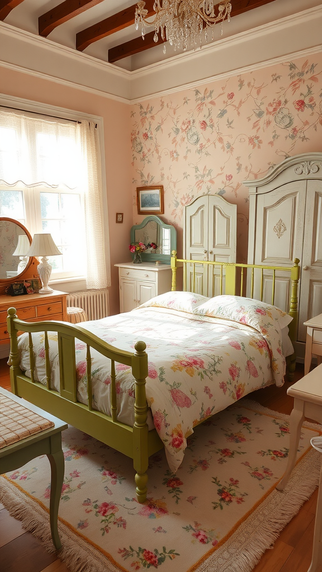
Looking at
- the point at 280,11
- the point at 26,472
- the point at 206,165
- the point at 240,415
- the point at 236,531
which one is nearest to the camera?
the point at 236,531

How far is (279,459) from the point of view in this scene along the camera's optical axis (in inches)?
92.0

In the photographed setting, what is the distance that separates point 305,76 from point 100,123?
2.29 m

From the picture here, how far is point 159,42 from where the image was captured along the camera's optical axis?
4.31m

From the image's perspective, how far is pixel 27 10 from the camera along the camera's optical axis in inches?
148

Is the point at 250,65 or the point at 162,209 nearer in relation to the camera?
the point at 250,65

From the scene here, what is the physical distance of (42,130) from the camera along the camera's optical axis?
13.3ft

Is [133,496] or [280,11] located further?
[280,11]

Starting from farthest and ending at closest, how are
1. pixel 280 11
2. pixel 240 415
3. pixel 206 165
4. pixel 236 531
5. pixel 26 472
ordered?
pixel 206 165
pixel 280 11
pixel 240 415
pixel 26 472
pixel 236 531

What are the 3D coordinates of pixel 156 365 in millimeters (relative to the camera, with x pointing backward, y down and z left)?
(-2215, 444, 26)

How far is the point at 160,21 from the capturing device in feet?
7.61

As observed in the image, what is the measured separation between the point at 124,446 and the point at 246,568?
76 cm

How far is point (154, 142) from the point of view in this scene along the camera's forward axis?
4828mm

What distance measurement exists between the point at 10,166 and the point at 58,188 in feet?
2.01

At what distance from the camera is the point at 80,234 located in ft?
15.1

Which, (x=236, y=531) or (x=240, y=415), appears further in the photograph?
(x=240, y=415)

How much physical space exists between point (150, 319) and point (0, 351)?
168cm

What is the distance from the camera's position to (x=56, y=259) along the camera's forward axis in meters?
4.44

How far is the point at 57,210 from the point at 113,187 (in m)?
0.87

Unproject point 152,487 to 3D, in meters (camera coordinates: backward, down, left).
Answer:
(-2.12, 1.08, 0.04)

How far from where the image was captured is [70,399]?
2.37m

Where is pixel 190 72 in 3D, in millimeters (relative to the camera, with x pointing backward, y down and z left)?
(-4324, -2327, -325)

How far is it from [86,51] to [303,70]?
2377 millimetres
